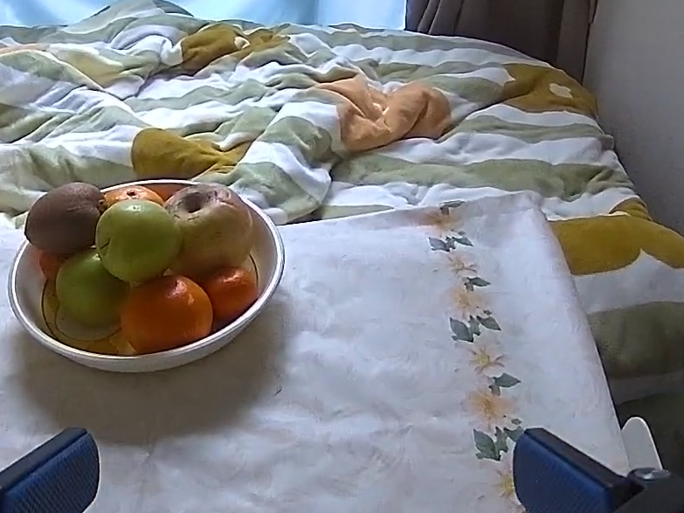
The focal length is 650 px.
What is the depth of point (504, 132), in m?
1.02
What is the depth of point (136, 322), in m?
0.40
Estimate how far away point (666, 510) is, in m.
0.07
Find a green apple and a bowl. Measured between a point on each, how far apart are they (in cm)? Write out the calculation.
Green apple: pixel (139, 238), depth ≈ 39.2 cm
Bowl: pixel (27, 281), depth ≈ 44.4 cm
Gap in the image plane ≈ 10.2 cm
Depth gap = 44.4 − 39.2 = 5.2 cm
Total distance = √(gap in the image plane² + depth gap²) = √(10.2² + 5.2²) = 11.4 cm
